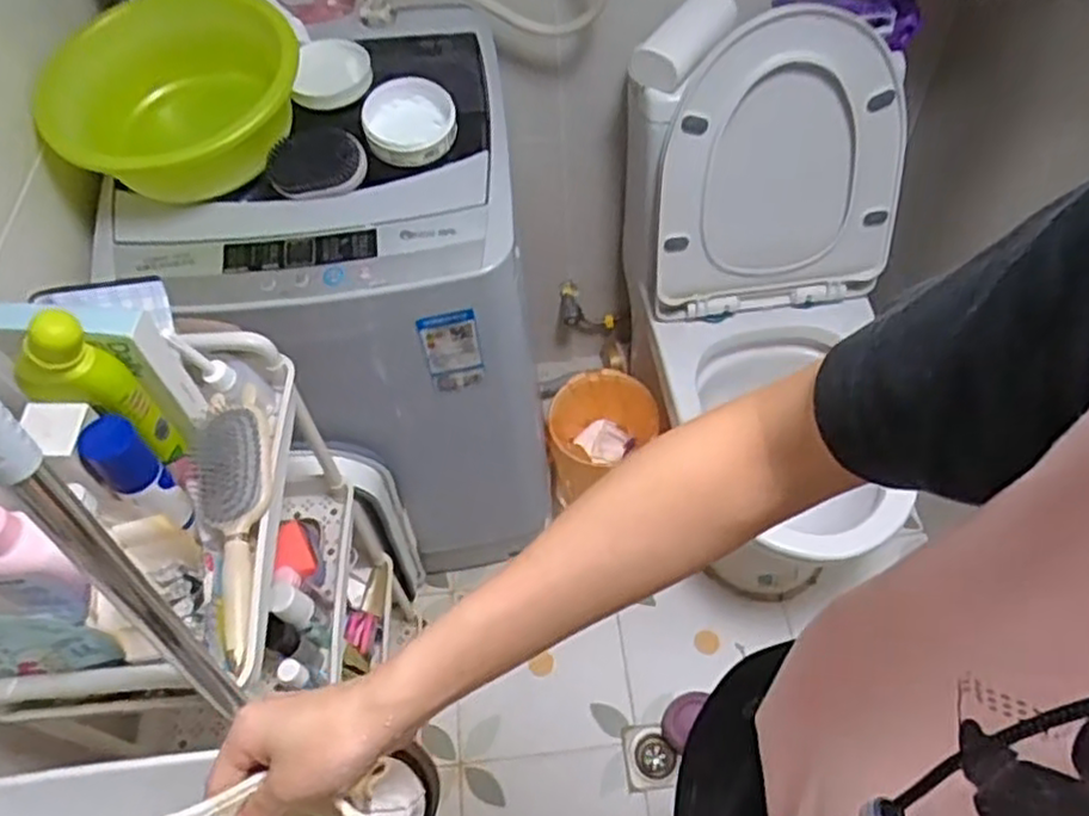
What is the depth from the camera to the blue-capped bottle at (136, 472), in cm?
62.3
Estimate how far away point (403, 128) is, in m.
0.859
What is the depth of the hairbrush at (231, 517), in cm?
66.2
